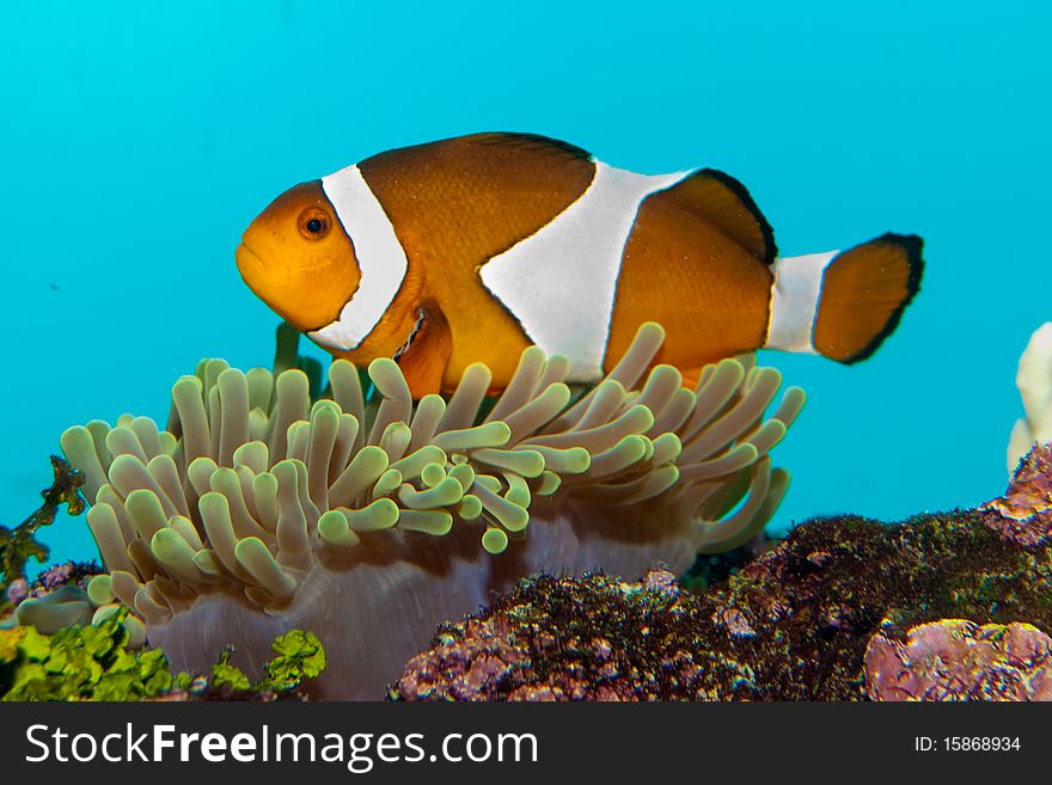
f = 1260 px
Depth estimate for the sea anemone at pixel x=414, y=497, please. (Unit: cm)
13.7cm
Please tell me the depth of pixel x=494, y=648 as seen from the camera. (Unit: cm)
12.6cm
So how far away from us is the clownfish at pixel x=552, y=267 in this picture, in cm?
15.2cm
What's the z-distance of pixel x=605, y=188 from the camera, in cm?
15.6cm
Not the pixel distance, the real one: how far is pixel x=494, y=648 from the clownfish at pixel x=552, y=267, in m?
0.049m
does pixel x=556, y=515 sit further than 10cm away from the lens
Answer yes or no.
yes
